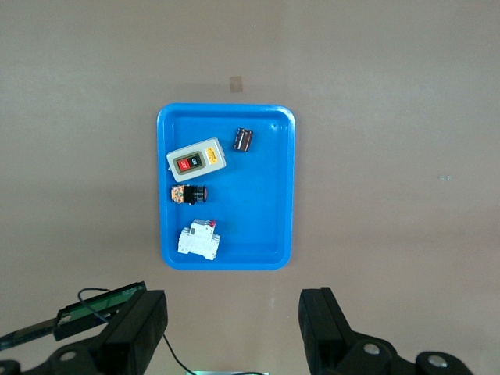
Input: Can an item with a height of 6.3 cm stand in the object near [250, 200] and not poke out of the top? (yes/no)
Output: no
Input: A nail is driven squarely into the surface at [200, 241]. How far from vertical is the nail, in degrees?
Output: 8
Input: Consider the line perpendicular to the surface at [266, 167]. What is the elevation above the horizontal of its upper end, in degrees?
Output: 90
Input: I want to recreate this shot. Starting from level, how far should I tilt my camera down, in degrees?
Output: 80
